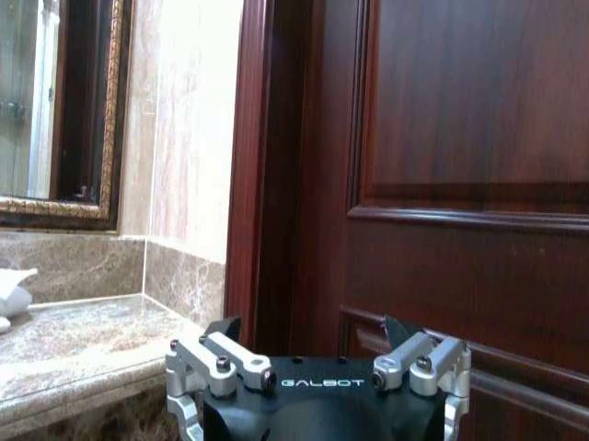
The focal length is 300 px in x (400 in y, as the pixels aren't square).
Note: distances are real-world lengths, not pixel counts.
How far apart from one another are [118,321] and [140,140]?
381 mm

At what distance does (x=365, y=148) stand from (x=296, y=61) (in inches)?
7.93

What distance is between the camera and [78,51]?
4.907 ft

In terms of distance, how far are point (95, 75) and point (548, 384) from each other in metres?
1.703

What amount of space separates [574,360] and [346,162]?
0.369 m

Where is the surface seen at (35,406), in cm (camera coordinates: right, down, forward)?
(-32.8, 17.4, 37.6)

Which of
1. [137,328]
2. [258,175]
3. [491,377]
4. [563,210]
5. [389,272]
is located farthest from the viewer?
[137,328]

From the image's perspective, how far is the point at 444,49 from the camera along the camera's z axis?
44.8cm

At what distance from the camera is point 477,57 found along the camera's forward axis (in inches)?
16.48

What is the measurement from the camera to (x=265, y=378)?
0.399ft

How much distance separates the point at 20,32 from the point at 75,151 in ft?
3.021

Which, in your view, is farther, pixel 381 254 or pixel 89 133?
pixel 89 133

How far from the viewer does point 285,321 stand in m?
0.603

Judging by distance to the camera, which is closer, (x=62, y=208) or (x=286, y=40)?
(x=286, y=40)

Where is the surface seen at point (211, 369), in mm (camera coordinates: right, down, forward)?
(-36, 47, 128)

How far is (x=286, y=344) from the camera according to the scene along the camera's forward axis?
1.989ft

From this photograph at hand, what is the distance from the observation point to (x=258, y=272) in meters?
0.551

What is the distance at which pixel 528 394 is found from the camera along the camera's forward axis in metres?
0.366

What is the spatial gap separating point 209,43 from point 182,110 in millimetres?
144

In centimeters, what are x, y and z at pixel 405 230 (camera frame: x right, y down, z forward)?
(17.3, 0.8, 47.4)

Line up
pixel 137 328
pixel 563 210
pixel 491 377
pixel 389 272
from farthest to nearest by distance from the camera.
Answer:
pixel 137 328 > pixel 389 272 > pixel 491 377 > pixel 563 210

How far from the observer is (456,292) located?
0.422 metres

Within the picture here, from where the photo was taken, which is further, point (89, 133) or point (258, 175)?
point (89, 133)
